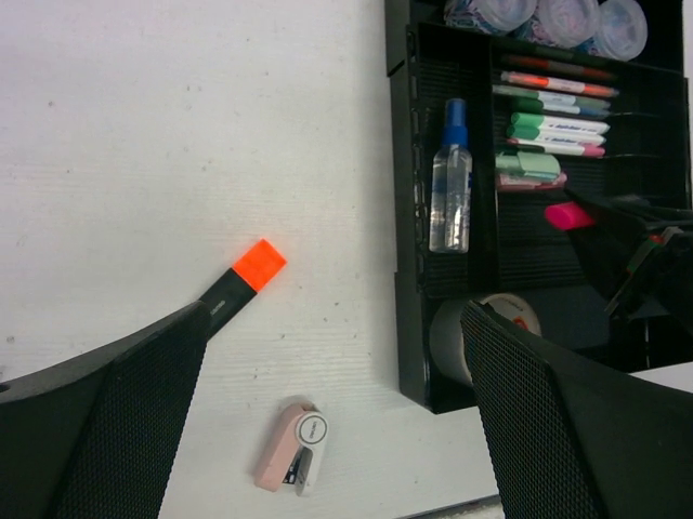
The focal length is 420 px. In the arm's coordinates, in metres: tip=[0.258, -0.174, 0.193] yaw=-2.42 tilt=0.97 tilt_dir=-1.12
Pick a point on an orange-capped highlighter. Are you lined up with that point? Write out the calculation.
Orange-capped highlighter: pixel (251, 273)
Where the gripper would land, going straight down: (252, 312)
Error right in the image ≈ -0.003 m
Error up in the image ≈ 0.028 m
Image right, in the arm's axes = (cos(yaw), sin(yaw)) = (cos(-2.42), sin(-2.42)) = (-0.751, -0.661)
Image up, in the arm's axes = (-sin(yaw), cos(yaw)) = (0.661, -0.751)
Move = error right × image right + error up × image up = -0.003 × (-0.751, -0.661) + 0.028 × (0.661, -0.751) = (0.021, -0.019) m
New position = tip + move = (0.258, -0.174) + (0.021, -0.019) = (0.279, -0.193) m
Length of the move = √(0.021² + (-0.019)²) = 0.028 m
Lined up (within 0.02 m)? 0.028 ≥ 0.02, so no
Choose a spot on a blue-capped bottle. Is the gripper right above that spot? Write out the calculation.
Blue-capped bottle: pixel (450, 191)
Where the gripper would land, going straight down: (252, 312)
Error right in the image ≈ 0.154 m
Error up in the image ≈ 0.098 m
Image right, in the arm's axes = (cos(yaw), sin(yaw)) = (cos(-2.42), sin(-2.42)) = (-0.751, -0.661)
Image up, in the arm's axes = (-sin(yaw), cos(yaw)) = (0.661, -0.751)
Move = error right × image right + error up × image up = 0.154 × (-0.751, -0.661) + 0.098 × (0.661, -0.751) = (-0.051, -0.175) m
New position = tip + move = (0.258, -0.174) + (-0.051, -0.175) = (0.207, -0.349) m
Length of the move = √((-0.051)² + (-0.175)²) = 0.182 m
Lined up (within 0.02 m)? 0.182 ≥ 0.02, so no
